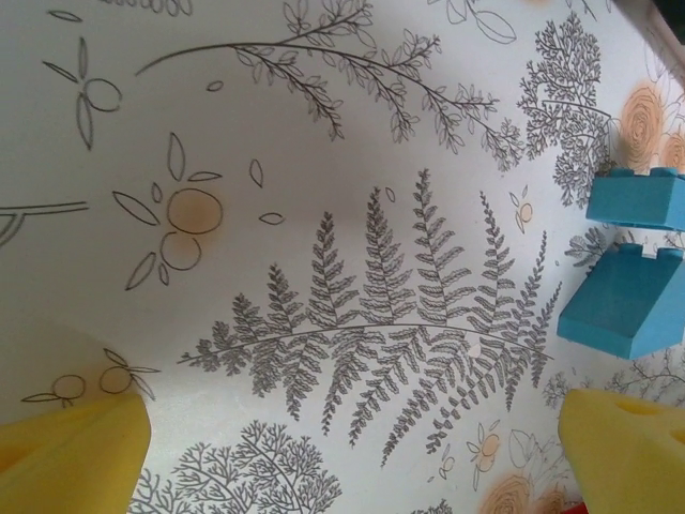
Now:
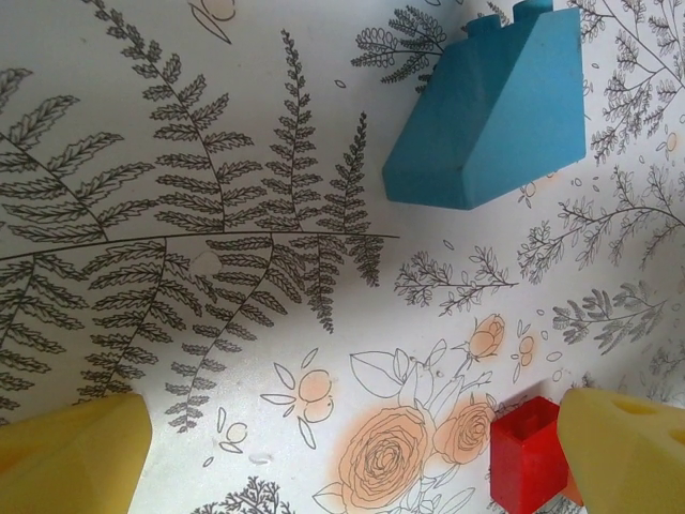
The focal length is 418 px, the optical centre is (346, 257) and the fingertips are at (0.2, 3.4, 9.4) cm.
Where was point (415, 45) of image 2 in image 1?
[592, 248]
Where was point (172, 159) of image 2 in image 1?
[483, 288]
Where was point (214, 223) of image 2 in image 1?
[486, 328]
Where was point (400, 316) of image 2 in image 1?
[540, 411]
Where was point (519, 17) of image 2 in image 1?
[662, 258]
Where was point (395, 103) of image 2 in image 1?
[575, 278]
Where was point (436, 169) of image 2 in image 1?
[608, 329]
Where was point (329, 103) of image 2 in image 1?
[549, 272]
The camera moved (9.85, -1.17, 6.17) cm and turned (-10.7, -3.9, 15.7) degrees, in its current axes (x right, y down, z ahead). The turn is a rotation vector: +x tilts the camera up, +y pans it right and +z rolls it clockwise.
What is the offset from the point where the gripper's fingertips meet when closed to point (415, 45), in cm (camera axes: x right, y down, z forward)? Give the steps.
Match in image 1: (592, 248)
Lens distortion: small
With the camera's turn undone = (592, 248) rotated by (10.7, 3.9, -15.7) degrees = (618, 91)
Parallax in x = 618 − 415 = 203 px
Pixels from centre = 618 − 346 = 272 px
Depth = (focal length × move right − pixels from centre × move ahead) / parallax = (418 × 9.85 − 272 × 6.17) / 203 = (4117.3 − 1678.24) / 203 = 2439.06 / 203 = 12.0 cm
Right of the camera = (x − centre x) × depth / focal length = (415 − 346) × 12.0 / 418 = 2.0 cm
Down from the camera = (y − centre y) × depth / focal length = (45 − 257) × 12.0 / 418 = -6.1 cm
From the fingertips = (right, down, depth) − fingertips = (2.0, -6.1, 12.0) − (0.2, 3.4, 9.4) = (1.8, -9.5, 2.6) cm
Is that point where the fingertips would close? no
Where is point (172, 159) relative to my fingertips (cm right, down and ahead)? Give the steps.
Match in image 1: (483, 288)
Lens distortion: small
With the camera's turn undone = (483, 288) rotated by (10.7, 3.9, -15.7) degrees = (509, 167)
Parallax in x = 509 − 172 = 337 px
Pixels from centre = 509 − 346 = 163 px
Depth = (focal length × move right − pixels from centre × move ahead) / parallax = (418 × 9.85 − 163 × 6.17) / 337 = (4117.3 − 1005.71) / 337 = 3111.59 / 337 = 9.2 cm
Right of the camera = (x − centre x) × depth / focal length = (172 − 346) × 9.2 / 418 = -3.8 cm
Down from the camera = (y − centre y) × depth / focal length = (159 − 257) × 9.2 / 418 = -2.2 cm
From the fingertips = (right, down, depth) − fingertips = (-3.8, -2.2, 9.2) − (0.2, 3.4, 9.4) = (-4.0, -5.6, -0.2) cm
Is that point where the fingertips would close? no
